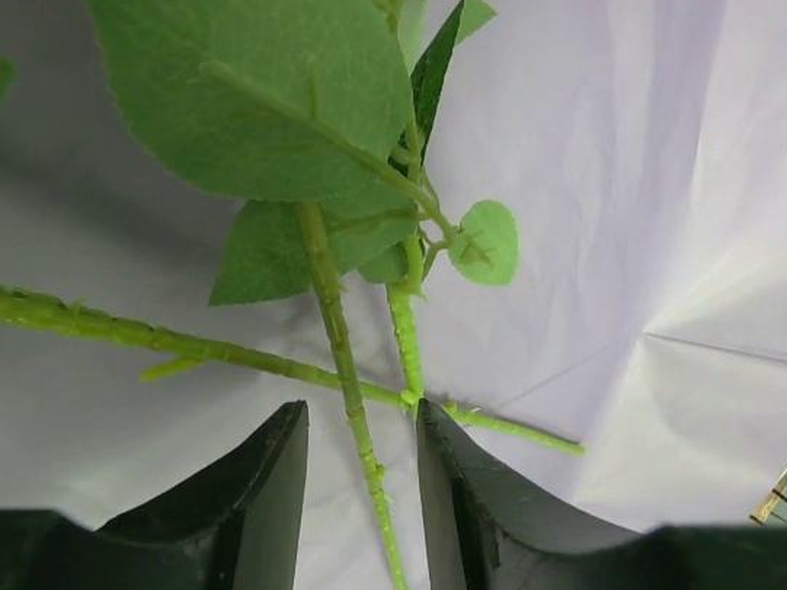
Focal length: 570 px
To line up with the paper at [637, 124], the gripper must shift right.
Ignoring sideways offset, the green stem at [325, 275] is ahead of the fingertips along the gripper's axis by 0.7 cm.
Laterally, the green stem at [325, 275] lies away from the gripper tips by 0.8 cm left.
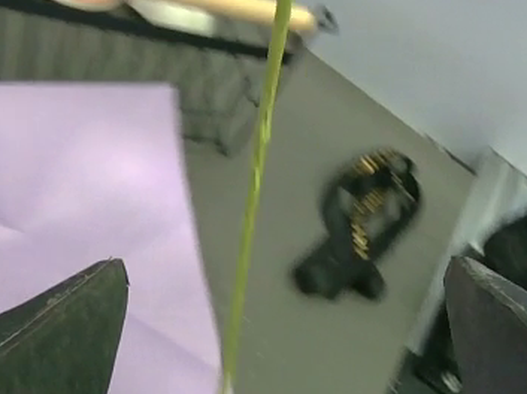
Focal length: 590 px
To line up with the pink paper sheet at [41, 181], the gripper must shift left.
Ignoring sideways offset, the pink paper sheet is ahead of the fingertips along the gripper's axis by 22.8 cm.
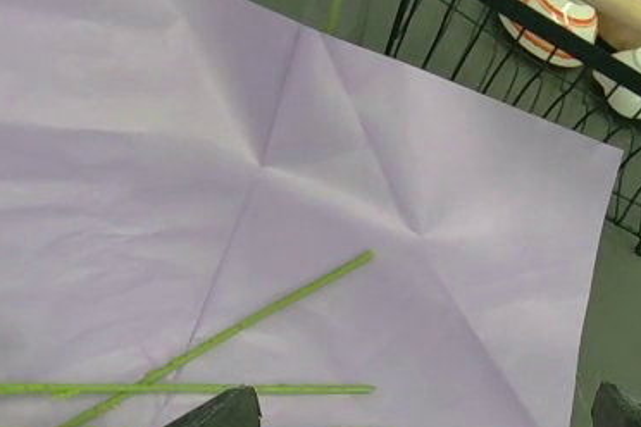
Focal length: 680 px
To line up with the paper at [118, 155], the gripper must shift left.
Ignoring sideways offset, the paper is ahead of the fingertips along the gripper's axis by 29.4 cm.
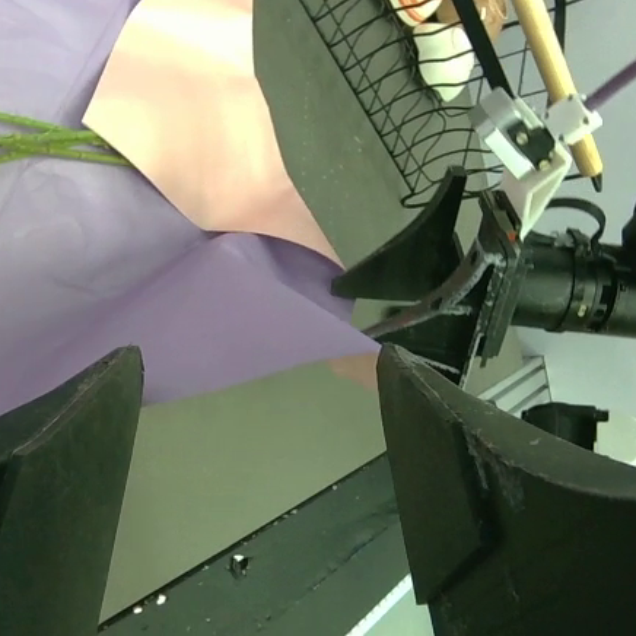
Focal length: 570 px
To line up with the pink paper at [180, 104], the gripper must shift left.
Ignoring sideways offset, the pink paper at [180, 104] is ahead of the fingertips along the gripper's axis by 29.2 cm.
